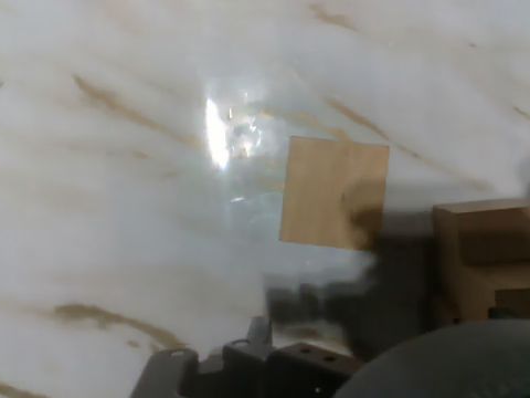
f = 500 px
Planning a pinch grasp: is the block @ (335,177) narrower than the 2 cm finger gap? -> Nope.
